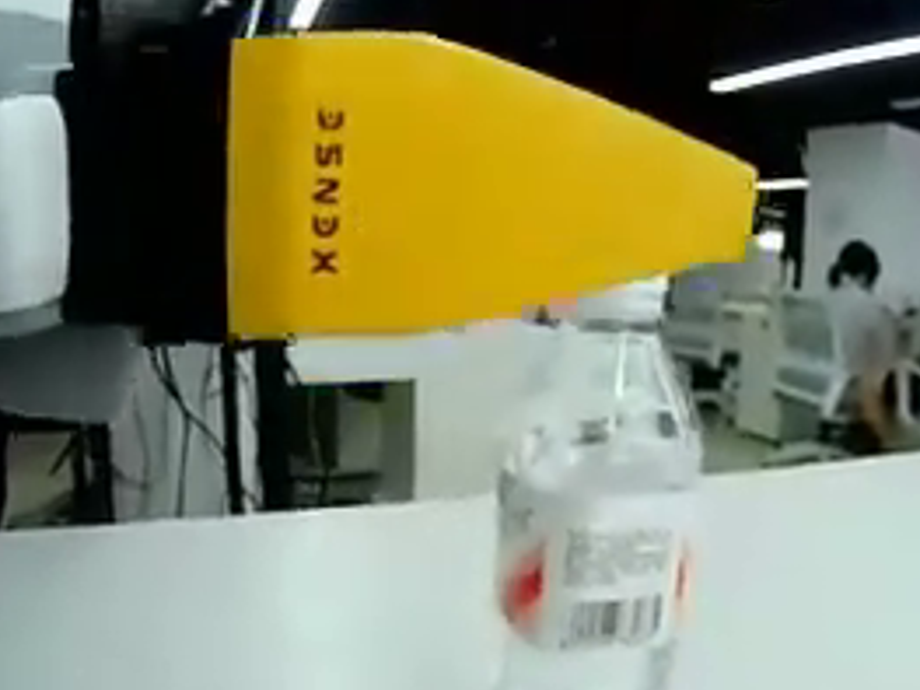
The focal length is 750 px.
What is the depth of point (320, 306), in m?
0.067
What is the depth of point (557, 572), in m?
0.201
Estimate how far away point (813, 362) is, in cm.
300.2
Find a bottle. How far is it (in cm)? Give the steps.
Pixel: (599, 450)
Opposite edges: (496, 534), (689, 540)
Size in the image = sqrt((689 - 496)^2 + (540 - 534)^2) = 193 px
Physical size ≈ 5.5 cm
Distance = focal length * physical size / size in the image = 750 * 5.5 / 193 = 21.4 cm
